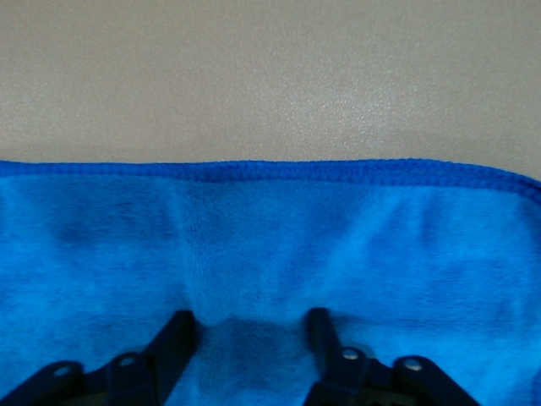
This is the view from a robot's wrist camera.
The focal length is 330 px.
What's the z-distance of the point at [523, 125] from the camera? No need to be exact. Approx. 14cm
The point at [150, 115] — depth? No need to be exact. Approx. 13cm
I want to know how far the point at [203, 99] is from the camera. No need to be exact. Approx. 13cm
